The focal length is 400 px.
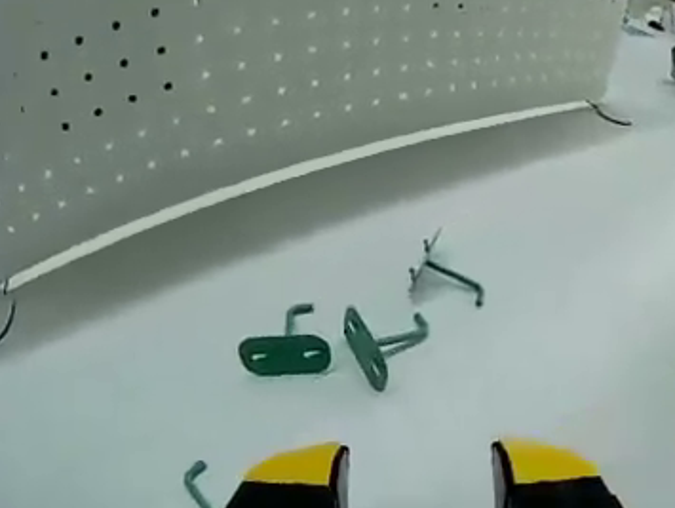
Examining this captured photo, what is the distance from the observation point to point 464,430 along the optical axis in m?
0.164

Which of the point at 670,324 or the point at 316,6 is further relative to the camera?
the point at 316,6

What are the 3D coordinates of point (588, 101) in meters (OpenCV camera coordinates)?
(0.316, -0.202, 0.420)

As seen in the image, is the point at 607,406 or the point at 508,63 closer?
the point at 607,406

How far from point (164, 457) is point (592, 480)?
0.590 feet

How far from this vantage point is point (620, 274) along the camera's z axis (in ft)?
0.720

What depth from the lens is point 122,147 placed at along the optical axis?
24.5cm

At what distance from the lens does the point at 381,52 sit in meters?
0.280

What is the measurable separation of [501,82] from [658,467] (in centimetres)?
35.1

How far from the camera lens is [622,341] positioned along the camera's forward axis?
0.184 metres

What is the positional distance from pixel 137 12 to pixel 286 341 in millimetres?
213

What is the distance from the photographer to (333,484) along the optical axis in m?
0.085

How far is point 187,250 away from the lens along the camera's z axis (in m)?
0.269

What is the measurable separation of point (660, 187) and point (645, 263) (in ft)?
0.434

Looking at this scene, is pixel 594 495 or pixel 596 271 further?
pixel 596 271

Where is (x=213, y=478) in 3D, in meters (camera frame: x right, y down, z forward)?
(-0.061, 0.100, 0.158)

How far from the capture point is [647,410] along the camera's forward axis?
151 millimetres

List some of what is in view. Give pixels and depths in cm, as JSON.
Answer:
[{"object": "pegboard", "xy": [270, 0], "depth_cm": 22.4}, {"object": "table", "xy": [649, 229], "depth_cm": 24.9}]
